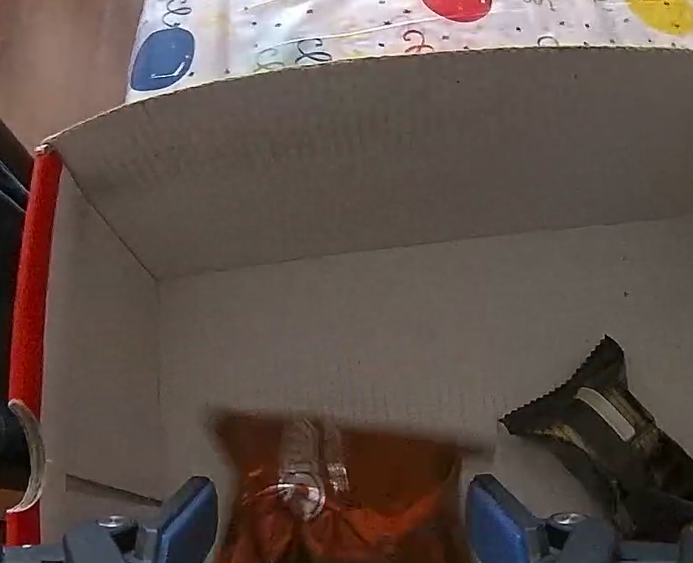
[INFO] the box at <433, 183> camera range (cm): 23.0
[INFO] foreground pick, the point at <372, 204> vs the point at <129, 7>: point at <372, 204>
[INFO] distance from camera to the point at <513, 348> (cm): 24.5
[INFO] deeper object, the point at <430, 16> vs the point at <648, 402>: point at <430, 16>
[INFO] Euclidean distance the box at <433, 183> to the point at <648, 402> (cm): 12.2
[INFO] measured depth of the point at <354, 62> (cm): 17.9
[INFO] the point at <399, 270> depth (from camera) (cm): 26.3
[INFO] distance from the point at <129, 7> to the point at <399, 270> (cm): 158.6
